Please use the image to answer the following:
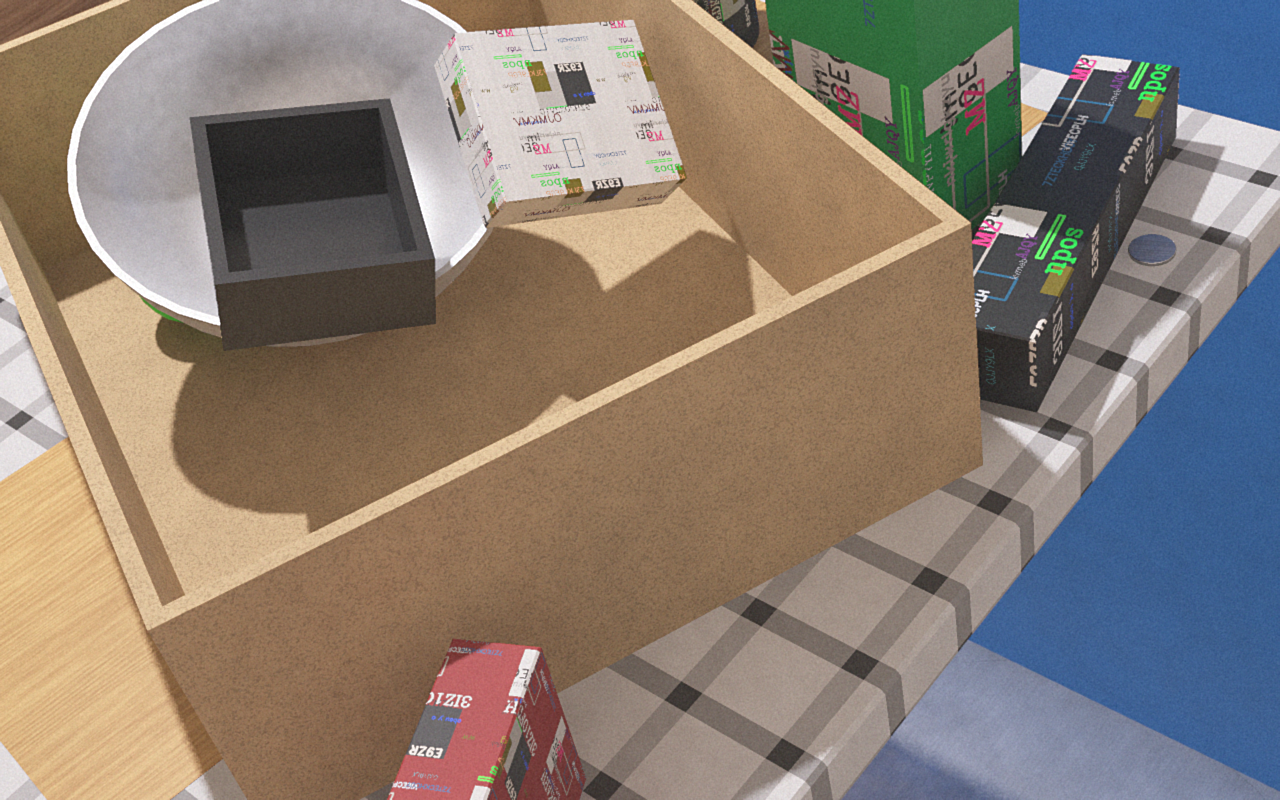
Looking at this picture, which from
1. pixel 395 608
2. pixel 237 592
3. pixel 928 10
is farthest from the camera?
pixel 928 10

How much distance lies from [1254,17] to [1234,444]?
368 millimetres

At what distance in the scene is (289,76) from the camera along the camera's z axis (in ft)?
2.61

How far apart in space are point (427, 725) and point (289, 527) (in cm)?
20.0

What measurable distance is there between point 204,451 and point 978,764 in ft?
3.41

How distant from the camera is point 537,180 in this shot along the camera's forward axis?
0.69 meters

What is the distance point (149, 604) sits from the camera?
51.9 centimetres

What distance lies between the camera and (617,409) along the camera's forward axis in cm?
55.2

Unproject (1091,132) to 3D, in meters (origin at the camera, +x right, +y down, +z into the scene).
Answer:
(0.196, -0.116, 0.738)

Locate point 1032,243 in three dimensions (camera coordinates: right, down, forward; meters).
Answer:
(0.160, -0.064, 0.692)

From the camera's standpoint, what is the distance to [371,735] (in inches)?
22.99

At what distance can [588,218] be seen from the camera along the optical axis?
32.19 inches

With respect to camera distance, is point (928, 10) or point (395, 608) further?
point (928, 10)

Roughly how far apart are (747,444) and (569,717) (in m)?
0.12

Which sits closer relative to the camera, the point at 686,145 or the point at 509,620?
the point at 509,620

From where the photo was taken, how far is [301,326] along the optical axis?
657 millimetres

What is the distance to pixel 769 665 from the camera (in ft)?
2.00
